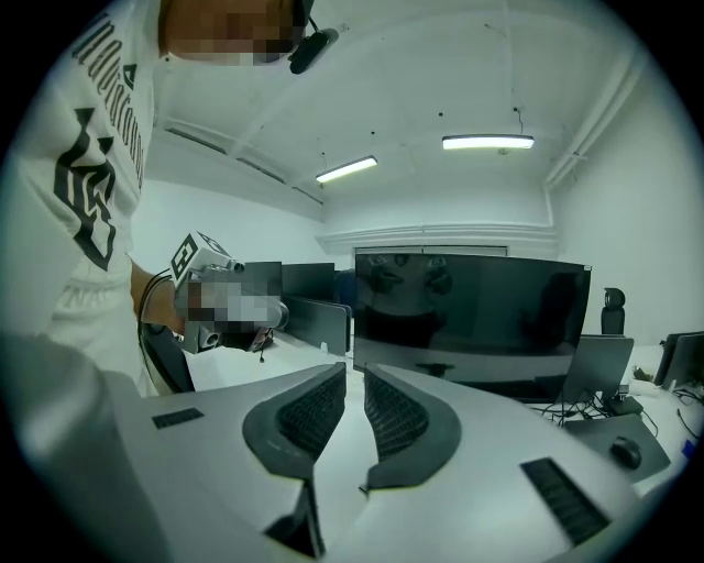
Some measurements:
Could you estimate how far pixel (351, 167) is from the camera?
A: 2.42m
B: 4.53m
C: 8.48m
A
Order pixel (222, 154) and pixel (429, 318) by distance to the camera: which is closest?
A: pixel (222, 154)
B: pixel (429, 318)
B
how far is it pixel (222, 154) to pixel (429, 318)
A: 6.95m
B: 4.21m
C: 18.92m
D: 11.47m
B
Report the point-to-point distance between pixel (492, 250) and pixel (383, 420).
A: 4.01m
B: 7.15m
A
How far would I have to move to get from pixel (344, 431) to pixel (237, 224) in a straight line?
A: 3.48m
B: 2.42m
A
